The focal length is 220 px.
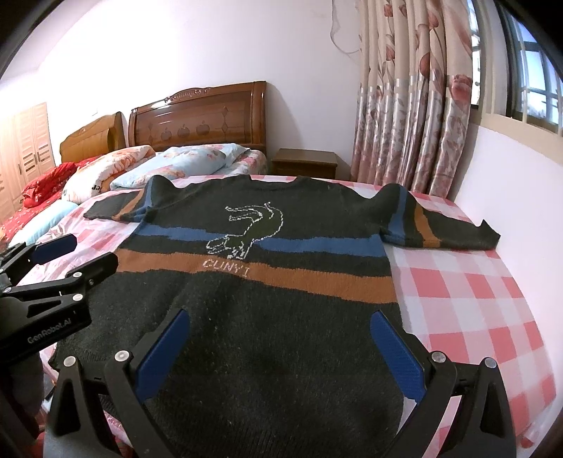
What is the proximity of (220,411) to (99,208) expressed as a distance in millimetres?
652

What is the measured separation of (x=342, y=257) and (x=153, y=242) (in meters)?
0.304

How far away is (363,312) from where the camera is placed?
0.725 feet

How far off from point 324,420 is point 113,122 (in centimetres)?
294.2

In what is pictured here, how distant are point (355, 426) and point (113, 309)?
30.3 cm

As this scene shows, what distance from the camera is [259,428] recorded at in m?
0.131

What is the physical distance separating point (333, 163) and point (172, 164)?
1082mm

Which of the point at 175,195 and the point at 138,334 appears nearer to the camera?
the point at 138,334

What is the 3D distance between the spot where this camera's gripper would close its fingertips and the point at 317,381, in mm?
96

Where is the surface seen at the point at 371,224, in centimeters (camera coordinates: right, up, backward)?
(15.5, 3.8, -34.8)

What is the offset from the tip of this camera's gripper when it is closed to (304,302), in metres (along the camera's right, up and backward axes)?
(0.026, -0.025, -0.107)

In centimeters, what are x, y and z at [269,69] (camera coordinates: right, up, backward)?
(-9.3, 147.1, -137.1)

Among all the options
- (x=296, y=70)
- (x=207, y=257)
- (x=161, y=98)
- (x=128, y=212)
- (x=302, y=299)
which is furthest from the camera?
(x=161, y=98)

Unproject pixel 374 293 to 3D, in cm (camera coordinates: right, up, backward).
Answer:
(11.3, -5.6, -24.0)

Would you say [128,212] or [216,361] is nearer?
[216,361]

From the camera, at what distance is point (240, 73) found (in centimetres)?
141.8

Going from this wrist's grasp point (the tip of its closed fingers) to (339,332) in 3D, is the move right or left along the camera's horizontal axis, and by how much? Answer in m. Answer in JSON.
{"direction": "right", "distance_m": 0.059}

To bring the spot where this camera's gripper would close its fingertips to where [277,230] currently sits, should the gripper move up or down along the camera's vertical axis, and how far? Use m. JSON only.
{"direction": "up", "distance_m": 0.063}

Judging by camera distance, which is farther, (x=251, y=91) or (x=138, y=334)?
(x=251, y=91)

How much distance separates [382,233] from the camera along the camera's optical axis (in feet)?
1.089

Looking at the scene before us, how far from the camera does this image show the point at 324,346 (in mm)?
192

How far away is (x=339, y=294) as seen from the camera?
243 mm

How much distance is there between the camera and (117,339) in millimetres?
185

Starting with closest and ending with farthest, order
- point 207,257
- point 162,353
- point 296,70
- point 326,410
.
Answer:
1. point 162,353
2. point 326,410
3. point 207,257
4. point 296,70

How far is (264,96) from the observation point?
4.898 feet

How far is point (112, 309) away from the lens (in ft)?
0.710

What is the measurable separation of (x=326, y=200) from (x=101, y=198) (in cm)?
76.2
